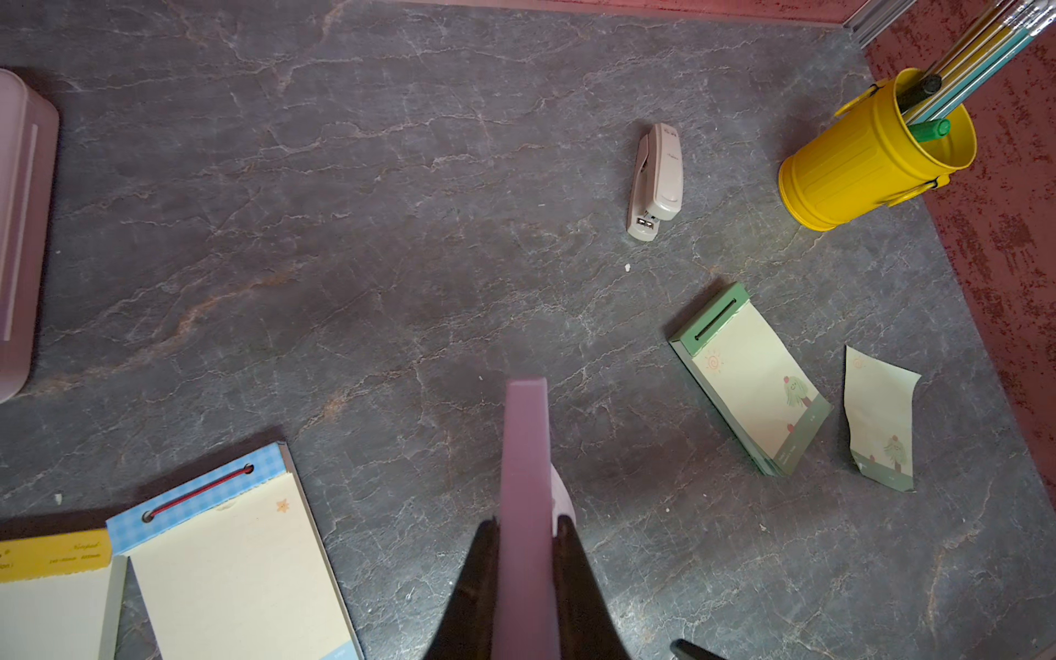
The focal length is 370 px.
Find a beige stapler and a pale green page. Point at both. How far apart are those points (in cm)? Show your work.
Beige stapler: at (658, 163), depth ≈ 33.6 cm
Pale green page: at (760, 383), depth ≈ 34.2 cm
Difference in the image plane ≈ 21.1 cm
Depth difference = 34.2 - 33.6 = 0.6 cm
Total distance = √(difference in the image plane² + depth difference²) = √(21.1² + 0.6²) = 21.1 cm
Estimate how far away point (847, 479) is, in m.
0.360
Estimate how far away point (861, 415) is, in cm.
37.7
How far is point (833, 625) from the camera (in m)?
0.323
